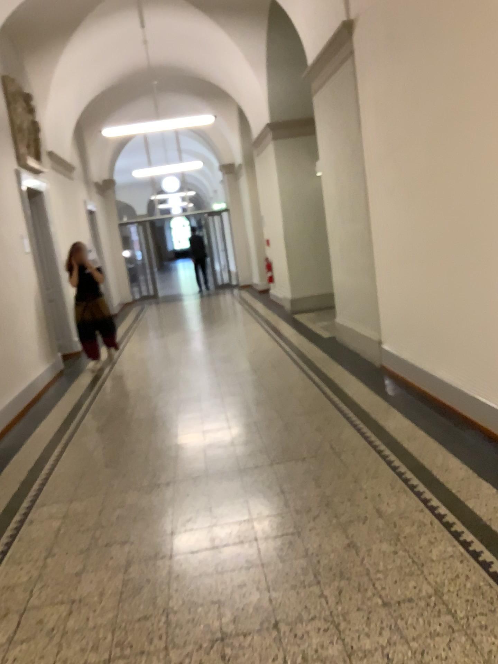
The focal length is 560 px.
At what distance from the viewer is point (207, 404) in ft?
15.7

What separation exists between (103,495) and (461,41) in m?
3.27

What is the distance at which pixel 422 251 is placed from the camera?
13.0ft

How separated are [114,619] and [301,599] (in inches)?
28.7

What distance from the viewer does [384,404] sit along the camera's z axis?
13.8 feet

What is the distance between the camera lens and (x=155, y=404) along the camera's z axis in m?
4.98

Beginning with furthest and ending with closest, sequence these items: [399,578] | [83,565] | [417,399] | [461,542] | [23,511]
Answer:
1. [417,399]
2. [23,511]
3. [83,565]
4. [461,542]
5. [399,578]

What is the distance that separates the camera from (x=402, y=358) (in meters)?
4.71

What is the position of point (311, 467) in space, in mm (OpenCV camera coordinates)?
(363, 811, 3314)

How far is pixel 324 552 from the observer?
7.95ft

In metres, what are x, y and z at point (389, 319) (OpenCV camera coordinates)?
(1.20, -0.09, 4.82)

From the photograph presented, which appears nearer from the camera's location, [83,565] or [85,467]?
[83,565]

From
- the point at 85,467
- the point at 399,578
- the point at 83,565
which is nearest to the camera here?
the point at 399,578

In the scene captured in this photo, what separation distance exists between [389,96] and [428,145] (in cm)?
75

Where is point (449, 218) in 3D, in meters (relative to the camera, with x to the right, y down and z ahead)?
(1.24, -0.70, 3.48)

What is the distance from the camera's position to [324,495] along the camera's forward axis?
2.94 meters

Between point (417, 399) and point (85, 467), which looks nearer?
point (85, 467)

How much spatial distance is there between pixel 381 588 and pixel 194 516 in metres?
1.09

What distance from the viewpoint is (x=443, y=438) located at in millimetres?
3445

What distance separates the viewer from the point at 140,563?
8.33 feet

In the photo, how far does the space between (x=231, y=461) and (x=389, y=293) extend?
209 cm

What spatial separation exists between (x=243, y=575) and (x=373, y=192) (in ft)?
11.4
